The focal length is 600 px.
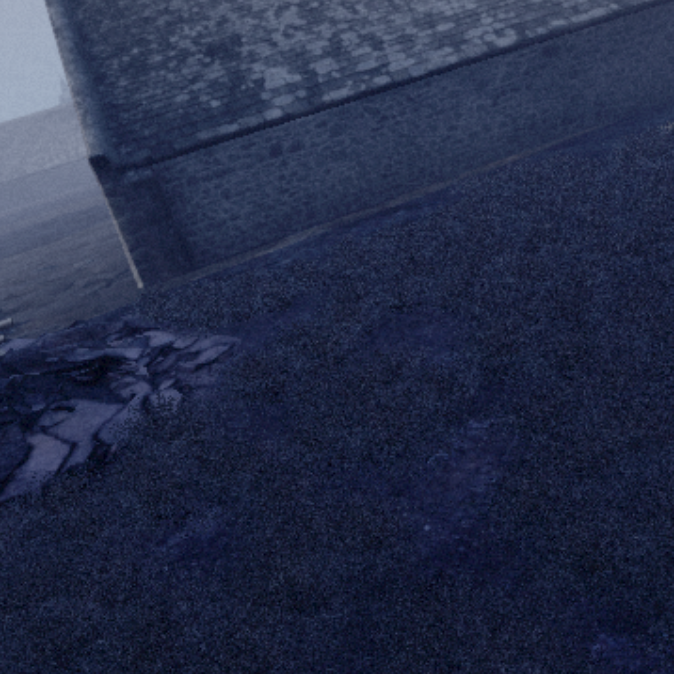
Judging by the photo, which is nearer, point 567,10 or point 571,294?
point 571,294

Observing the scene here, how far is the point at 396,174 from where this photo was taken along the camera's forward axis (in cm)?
1671

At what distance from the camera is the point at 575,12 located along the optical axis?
56.2ft

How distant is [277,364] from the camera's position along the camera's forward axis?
7688mm

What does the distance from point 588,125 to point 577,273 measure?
41.7 feet

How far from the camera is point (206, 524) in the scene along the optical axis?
217 inches

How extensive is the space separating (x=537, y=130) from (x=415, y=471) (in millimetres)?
15030

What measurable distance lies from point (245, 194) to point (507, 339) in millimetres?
10535

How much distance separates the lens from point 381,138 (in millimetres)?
16283

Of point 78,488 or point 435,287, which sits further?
point 435,287

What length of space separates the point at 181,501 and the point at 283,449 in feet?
3.51

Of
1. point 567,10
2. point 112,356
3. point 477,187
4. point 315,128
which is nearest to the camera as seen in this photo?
point 112,356

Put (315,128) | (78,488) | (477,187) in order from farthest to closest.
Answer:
(315,128)
(477,187)
(78,488)

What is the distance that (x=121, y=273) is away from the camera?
57.7ft

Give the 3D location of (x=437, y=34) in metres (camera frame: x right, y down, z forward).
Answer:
(2.74, -8.23, 16.60)

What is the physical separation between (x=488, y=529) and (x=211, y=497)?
2532 mm

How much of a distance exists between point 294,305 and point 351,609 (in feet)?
23.9

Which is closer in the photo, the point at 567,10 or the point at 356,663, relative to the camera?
the point at 356,663

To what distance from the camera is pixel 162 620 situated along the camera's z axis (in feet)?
14.2

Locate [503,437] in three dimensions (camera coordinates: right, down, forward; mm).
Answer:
(1563, 952, 5651)

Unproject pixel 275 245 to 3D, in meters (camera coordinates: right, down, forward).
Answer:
(-1.57, -2.32, 15.45)

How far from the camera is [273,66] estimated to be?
15911 mm

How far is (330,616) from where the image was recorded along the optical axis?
12.9ft
